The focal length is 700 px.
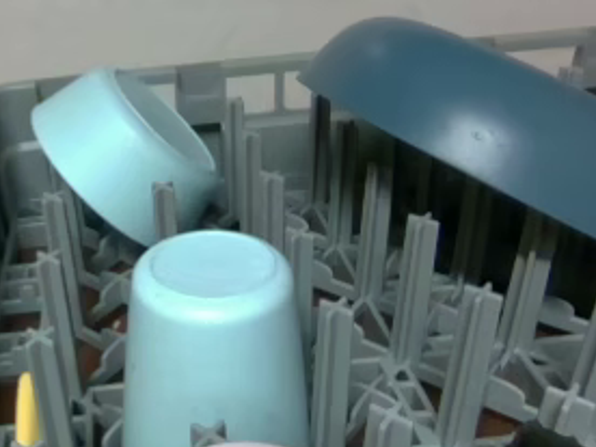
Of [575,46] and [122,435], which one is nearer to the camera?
[122,435]

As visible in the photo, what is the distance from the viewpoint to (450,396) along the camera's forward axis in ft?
0.967

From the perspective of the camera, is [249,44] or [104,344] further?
[249,44]

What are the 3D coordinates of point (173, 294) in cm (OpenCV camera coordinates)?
(-4.1, 2.3, 22.7)

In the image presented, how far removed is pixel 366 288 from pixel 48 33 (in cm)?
34.7

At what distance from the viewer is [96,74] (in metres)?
0.381

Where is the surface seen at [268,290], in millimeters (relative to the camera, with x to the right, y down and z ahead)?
(-10, 22, 234)

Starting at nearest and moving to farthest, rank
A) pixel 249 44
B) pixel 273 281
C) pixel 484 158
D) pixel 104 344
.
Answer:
pixel 273 281, pixel 484 158, pixel 104 344, pixel 249 44

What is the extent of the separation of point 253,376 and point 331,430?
0.215ft

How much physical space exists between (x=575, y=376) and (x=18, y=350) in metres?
0.253

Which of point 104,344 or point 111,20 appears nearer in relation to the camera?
point 104,344

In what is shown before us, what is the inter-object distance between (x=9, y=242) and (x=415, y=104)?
0.265 meters

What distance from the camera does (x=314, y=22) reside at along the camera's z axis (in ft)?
2.020

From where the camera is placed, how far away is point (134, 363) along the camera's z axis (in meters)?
0.239

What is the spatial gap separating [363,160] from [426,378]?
0.153 m

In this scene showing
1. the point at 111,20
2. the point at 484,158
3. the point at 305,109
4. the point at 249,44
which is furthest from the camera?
the point at 249,44

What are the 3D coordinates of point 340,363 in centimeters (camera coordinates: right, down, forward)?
(1.5, 5.3, 27.4)

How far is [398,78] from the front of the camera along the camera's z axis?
309 mm

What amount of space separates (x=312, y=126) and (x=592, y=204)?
0.213 meters

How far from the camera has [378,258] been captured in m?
0.382

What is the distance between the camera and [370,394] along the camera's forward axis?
317 mm

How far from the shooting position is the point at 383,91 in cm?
31.0

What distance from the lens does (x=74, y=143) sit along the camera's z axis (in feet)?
1.150
